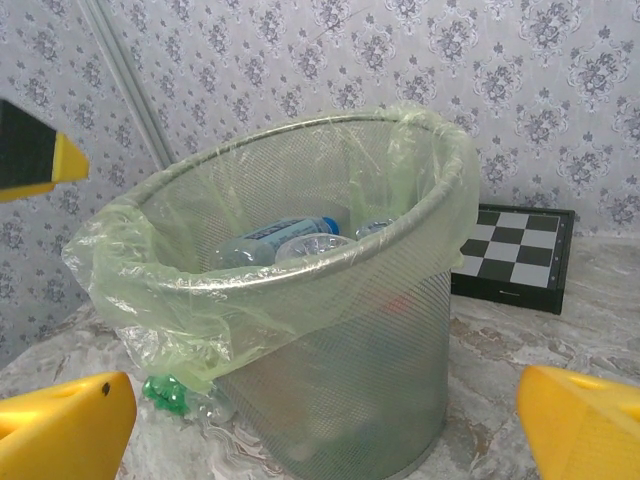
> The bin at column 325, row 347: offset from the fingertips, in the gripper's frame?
2 mm right, 85 mm down, 114 mm forward
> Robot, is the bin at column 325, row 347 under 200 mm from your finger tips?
yes
